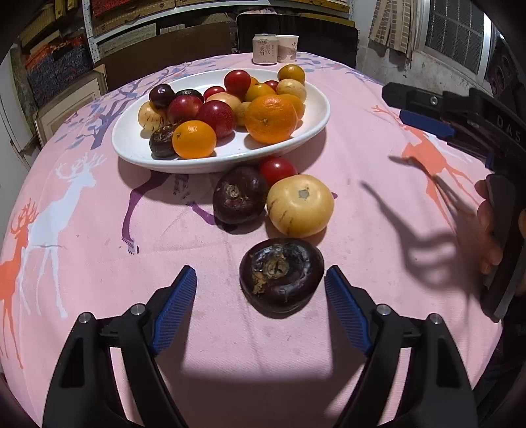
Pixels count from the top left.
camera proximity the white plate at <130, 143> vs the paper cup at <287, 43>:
white plate
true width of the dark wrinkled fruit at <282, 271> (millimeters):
45
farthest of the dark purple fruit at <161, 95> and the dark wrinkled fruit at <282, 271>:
dark purple fruit
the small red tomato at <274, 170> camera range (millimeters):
139
